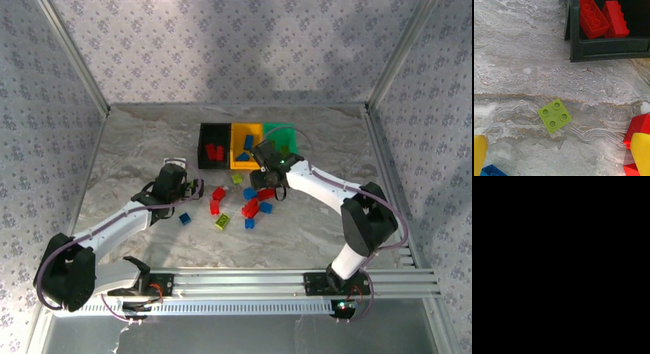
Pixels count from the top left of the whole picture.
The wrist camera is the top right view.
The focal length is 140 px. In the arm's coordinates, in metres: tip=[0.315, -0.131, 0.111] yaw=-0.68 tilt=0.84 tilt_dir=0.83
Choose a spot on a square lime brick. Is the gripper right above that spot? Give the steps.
Square lime brick: pixel (554, 115)
Spot straight below the gripper: (553, 144)
Gap right in the image ≈ 0.002 m
Gap up in the image ≈ 0.032 m
Image right, in the arm's axes = (cos(yaw), sin(yaw)) = (cos(-0.68), sin(-0.68)) = (0.778, -0.629)
Image up, in the arm's axes = (-sin(yaw), cos(yaw)) = (0.629, 0.778)
Move = gap right × image right + gap up × image up = 0.002 × (0.778, -0.629) + 0.032 × (0.629, 0.778) = (0.022, 0.024) m
New position = tip + move = (0.315, -0.131) + (0.022, 0.024) = (0.337, -0.107) m
Length of the move = √(0.022² + 0.024²) = 0.033 m
Lined up (within 0.02 m)? 0.033 ≥ 0.02, so no
